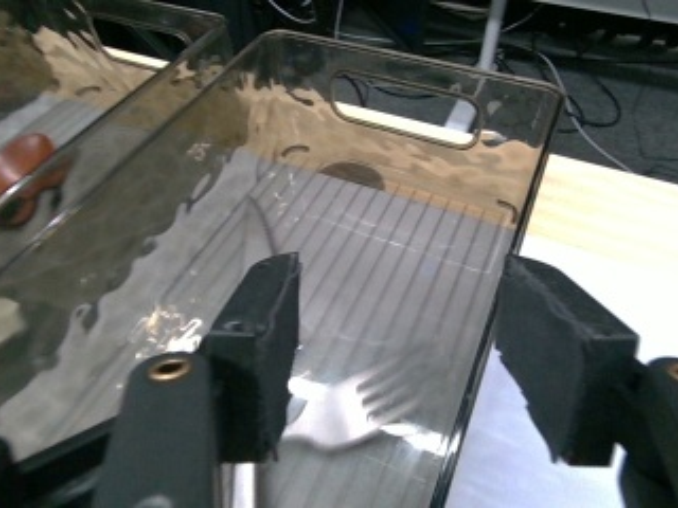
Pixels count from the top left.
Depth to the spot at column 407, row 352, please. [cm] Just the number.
20.7
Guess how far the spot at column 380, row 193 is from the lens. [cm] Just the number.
26.9
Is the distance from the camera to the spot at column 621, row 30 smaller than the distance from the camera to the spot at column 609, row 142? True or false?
False.
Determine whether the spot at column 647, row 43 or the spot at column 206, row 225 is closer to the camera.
spot at column 206, row 225
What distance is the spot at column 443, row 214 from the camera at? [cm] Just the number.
25.6
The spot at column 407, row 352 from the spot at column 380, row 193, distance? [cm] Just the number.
10.1
